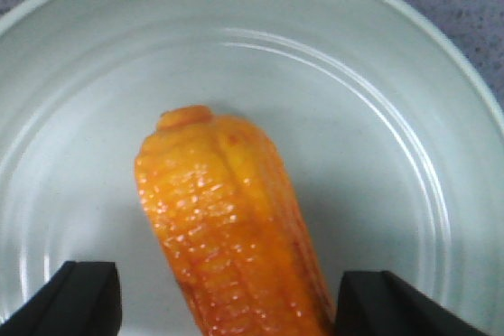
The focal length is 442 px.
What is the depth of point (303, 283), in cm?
11.9
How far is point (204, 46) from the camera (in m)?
0.15
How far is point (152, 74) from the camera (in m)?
0.15
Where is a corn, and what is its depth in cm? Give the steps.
Location: (239, 298)
Edge pixels: (188, 305), (314, 254)
Apparent size = sqrt((314 - 188)^2 + (305 - 254)^2) = 136 px
Physical size ≈ 3.8 cm
Depth = focal length * physical size / apparent size = 442 * 3.8 / 136 = 12.3 cm
